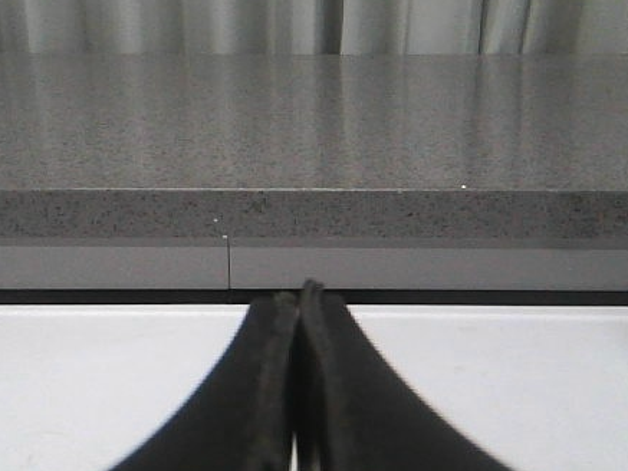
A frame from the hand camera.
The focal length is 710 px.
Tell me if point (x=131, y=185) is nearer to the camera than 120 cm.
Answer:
yes
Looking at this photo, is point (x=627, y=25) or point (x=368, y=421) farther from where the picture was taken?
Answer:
point (x=627, y=25)
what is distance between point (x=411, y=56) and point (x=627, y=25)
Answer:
34.5 cm
